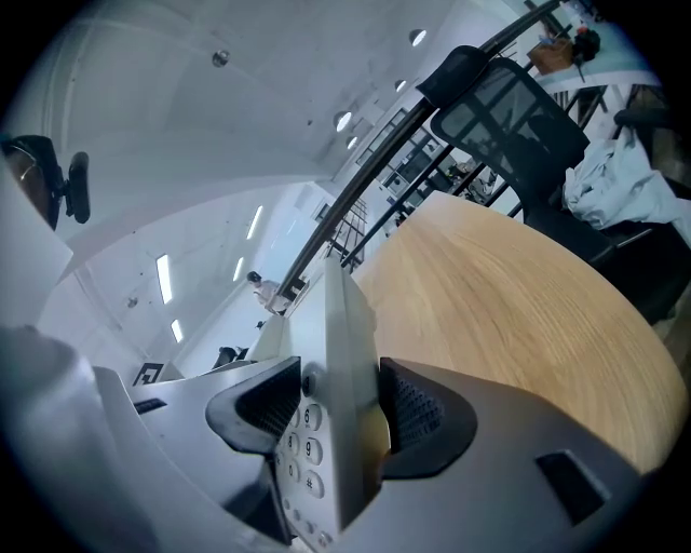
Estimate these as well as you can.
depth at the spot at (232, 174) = 1.48 m.
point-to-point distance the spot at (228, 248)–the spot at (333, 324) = 5.33 m.
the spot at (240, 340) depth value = 4.16 m.
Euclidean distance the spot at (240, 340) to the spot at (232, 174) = 4.43 m.
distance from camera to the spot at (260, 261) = 5.29 m.
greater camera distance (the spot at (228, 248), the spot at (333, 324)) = The spot at (228, 248).
